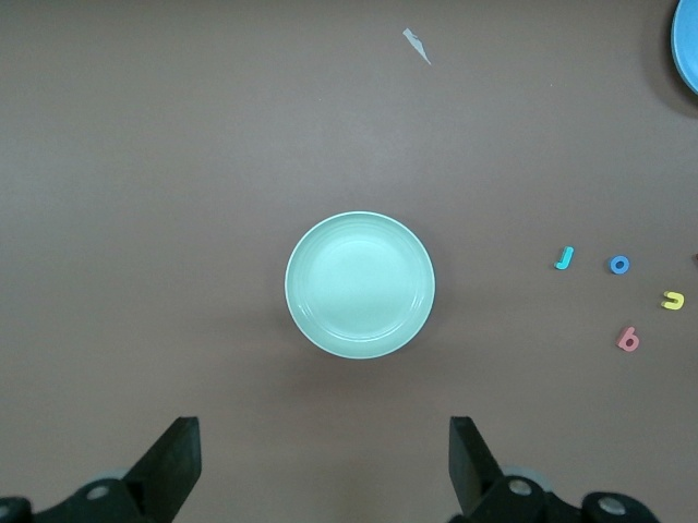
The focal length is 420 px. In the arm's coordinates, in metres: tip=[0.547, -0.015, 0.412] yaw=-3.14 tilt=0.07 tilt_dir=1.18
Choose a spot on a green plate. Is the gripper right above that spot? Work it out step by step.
Green plate: at (360, 272)
Where the gripper would land: (353, 264)
Gap right in the image ≈ 0.009 m
Gap up in the image ≈ -0.011 m
Image right, in the arm's axes = (cos(yaw), sin(yaw)) = (cos(-3.14), sin(-3.14)) = (-1.000, -0.002)
Image up, in the arm's axes = (-sin(yaw), cos(yaw)) = (0.002, -1.000)
Move = gap right × image right + gap up × image up = 0.009 × (-1.000, -0.002) + (-0.011) × (0.002, -1.000) = (-0.009, 0.011) m
Target = tip + move = (0.547, -0.015) + (-0.009, 0.011) = (0.538, -0.004) m
Distance to move = √((-0.009)² + 0.011²) = 0.014 m
Lined up (within 0.02 m)? 0.014 < 0.02, so yes
